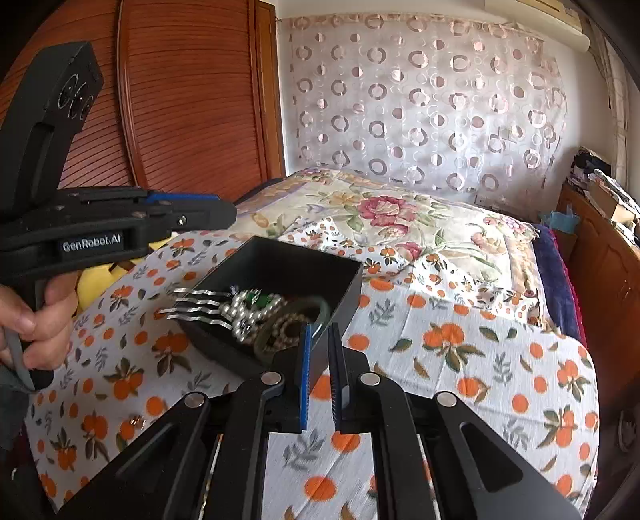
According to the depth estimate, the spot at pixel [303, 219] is 0.96 meters from the camera.
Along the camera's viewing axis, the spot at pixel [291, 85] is 1.73 meters out.
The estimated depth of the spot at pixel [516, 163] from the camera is 1.27 meters.
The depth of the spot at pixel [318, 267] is 0.24 meters.
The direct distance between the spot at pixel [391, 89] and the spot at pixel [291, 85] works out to 0.89 meters.
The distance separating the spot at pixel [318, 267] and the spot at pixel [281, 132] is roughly 2.23 meters.
